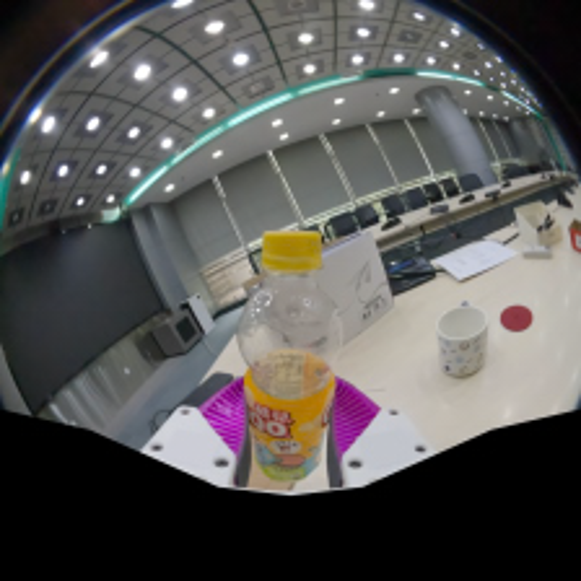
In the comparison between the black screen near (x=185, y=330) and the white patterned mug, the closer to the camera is the white patterned mug.
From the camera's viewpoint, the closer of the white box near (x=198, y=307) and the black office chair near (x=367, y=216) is the white box.
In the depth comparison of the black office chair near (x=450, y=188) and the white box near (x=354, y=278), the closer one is the white box.
